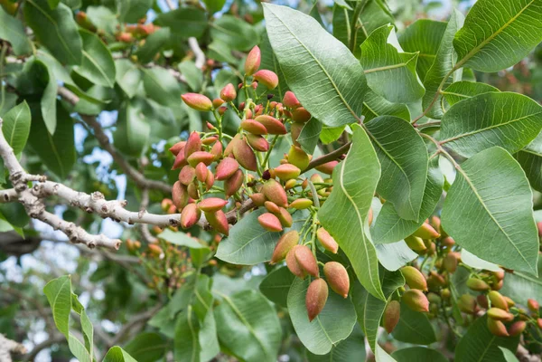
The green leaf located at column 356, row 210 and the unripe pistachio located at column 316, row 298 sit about 6.7 cm from each other.
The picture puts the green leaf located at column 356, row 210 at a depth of 41.9 cm.
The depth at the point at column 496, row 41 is 47.1 cm.
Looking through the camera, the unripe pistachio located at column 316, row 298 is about 46.2 cm away.
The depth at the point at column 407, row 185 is 46.6 cm.
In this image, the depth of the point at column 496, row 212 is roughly 45.0 cm.
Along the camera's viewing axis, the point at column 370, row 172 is 42.0 cm out.
